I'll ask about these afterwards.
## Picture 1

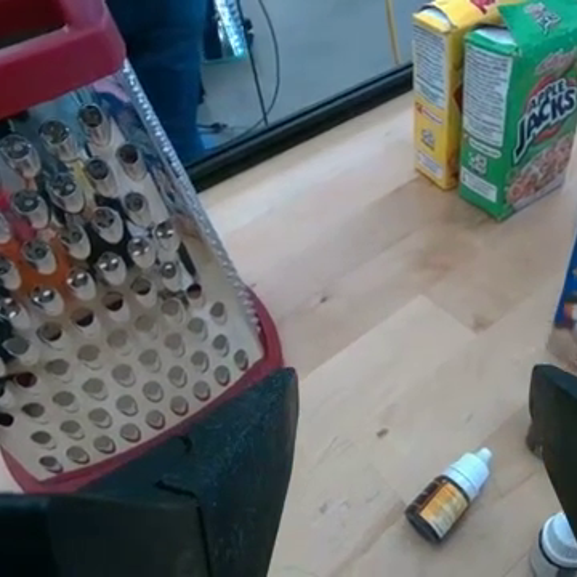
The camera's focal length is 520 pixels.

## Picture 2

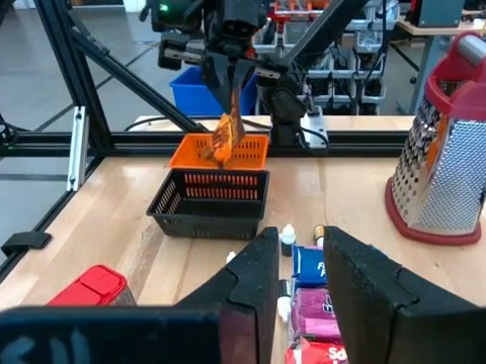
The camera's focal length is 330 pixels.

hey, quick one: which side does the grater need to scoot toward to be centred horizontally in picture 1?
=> right
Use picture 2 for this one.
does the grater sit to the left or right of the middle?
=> right
